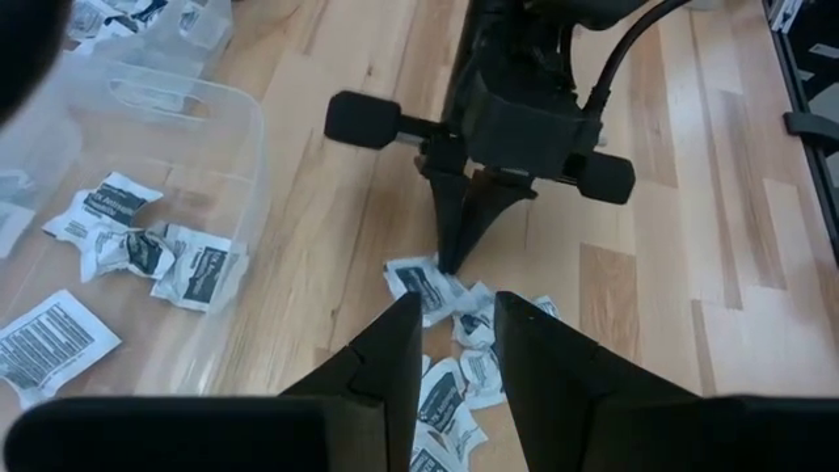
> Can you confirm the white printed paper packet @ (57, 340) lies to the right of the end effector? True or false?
False
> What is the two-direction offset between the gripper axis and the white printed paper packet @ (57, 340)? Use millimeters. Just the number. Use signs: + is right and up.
-212, -75
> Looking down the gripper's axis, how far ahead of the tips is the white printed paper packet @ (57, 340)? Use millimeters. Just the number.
101
